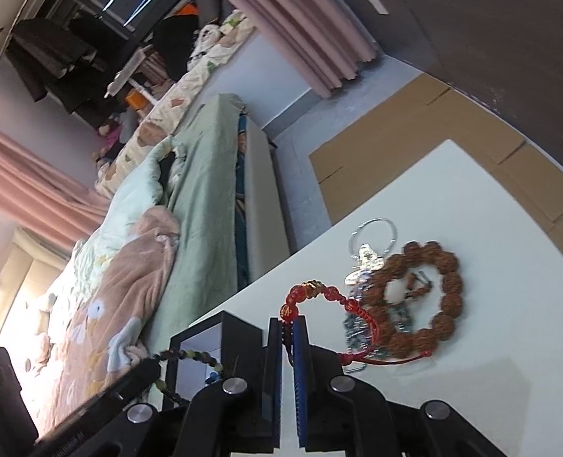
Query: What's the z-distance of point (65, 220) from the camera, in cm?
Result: 192.1 centimetres
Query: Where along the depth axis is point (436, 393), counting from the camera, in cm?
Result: 17.7 centimetres
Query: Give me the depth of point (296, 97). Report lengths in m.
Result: 1.702 metres
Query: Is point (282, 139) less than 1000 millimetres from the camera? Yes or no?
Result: No
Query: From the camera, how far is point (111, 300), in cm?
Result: 59.7 centimetres
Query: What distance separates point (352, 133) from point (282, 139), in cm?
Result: 57.3 centimetres
